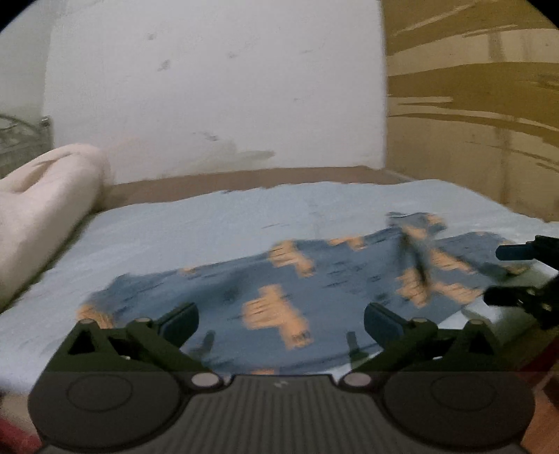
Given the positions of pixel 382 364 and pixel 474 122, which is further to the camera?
pixel 474 122

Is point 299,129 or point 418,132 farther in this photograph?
point 299,129

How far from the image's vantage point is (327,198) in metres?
0.607

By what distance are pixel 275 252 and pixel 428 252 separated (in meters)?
0.216

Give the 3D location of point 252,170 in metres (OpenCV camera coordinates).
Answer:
(-0.166, -0.398, 1.397)

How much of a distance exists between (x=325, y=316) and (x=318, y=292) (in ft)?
0.143

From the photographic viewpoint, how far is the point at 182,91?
4.061 feet

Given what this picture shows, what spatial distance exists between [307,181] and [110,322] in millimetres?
1035

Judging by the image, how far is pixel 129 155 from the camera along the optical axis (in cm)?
133.0

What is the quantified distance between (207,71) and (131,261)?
133.7 centimetres

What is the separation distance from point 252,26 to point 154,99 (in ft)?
2.394

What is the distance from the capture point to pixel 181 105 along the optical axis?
127.2 centimetres

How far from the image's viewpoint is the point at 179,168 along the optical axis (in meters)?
1.425

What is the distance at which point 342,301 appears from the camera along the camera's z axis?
0.812ft

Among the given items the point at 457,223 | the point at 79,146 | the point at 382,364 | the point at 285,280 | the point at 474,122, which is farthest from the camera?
the point at 474,122

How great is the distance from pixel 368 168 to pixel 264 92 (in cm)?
76.8

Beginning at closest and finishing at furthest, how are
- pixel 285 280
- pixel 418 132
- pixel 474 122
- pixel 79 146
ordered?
1. pixel 285 280
2. pixel 79 146
3. pixel 474 122
4. pixel 418 132

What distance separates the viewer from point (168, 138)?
133.8 centimetres

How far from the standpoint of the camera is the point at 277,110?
1.374 metres

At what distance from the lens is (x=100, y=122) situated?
119.4 centimetres

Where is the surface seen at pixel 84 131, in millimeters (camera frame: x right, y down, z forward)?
(-1275, -713, 1191)

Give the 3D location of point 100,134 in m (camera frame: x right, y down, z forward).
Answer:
(-1.142, -0.675, 1.229)
